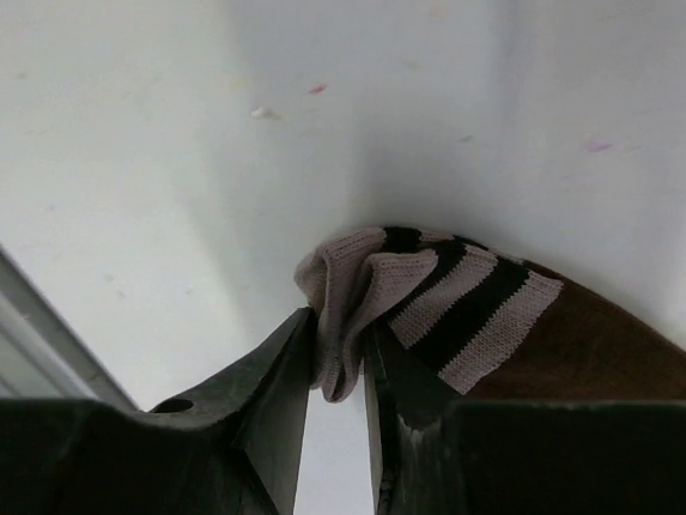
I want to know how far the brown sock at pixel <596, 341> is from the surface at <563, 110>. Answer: 7.2 cm
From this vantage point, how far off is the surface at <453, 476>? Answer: 3.9 cm
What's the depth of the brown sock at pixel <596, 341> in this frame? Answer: 13.6 cm
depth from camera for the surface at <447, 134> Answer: 11.0 cm
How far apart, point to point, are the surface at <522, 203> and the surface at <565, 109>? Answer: 2.5 cm
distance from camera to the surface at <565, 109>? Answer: 10.1 cm
